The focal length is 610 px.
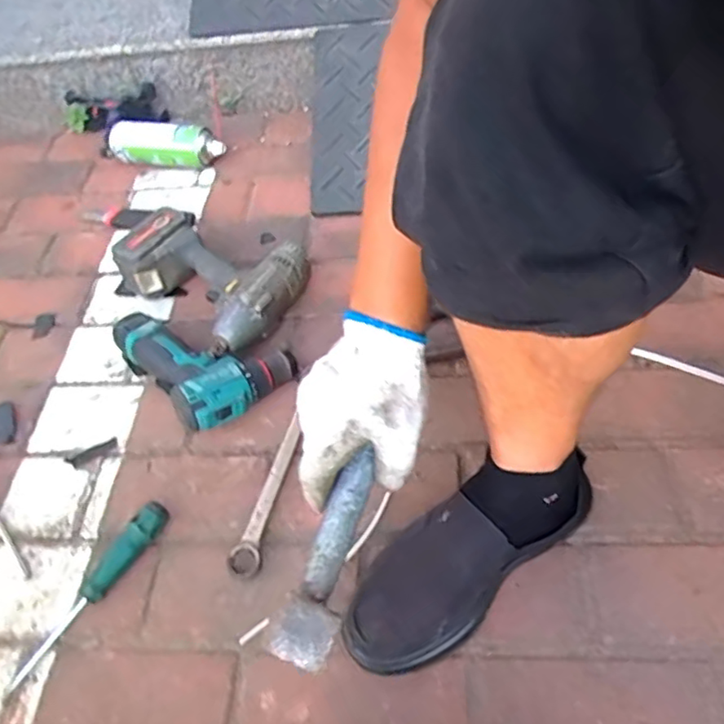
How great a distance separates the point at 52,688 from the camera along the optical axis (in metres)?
0.547

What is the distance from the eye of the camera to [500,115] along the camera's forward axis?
238 mm

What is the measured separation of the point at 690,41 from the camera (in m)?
0.206

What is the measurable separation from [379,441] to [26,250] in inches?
30.46

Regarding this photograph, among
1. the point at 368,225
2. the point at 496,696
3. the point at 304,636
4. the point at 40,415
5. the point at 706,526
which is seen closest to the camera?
the point at 304,636

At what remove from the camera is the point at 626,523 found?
0.576 m

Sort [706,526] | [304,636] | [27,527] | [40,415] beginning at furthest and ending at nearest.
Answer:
[40,415] > [27,527] > [706,526] > [304,636]

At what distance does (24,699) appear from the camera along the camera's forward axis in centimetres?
54.5

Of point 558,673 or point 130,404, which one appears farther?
point 130,404

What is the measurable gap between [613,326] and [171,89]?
990mm

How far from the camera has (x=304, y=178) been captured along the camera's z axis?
3.286ft

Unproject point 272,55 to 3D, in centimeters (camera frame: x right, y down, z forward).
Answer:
(-14.7, -50.5, 101.4)

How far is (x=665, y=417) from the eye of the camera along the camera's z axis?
0.644m

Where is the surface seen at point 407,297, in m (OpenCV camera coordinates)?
(0.032, -0.045, 0.434)

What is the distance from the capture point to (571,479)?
0.502 meters

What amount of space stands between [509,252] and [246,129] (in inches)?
36.01

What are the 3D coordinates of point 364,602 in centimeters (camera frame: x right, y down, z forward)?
(0.2, 19.9, 50.9)

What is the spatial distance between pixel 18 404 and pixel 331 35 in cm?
71.1

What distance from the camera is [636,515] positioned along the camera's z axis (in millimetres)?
580

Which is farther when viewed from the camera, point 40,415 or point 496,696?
point 40,415

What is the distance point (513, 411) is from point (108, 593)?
16.79 inches

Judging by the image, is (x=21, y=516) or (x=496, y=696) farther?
(x=21, y=516)

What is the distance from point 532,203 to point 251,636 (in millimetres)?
467
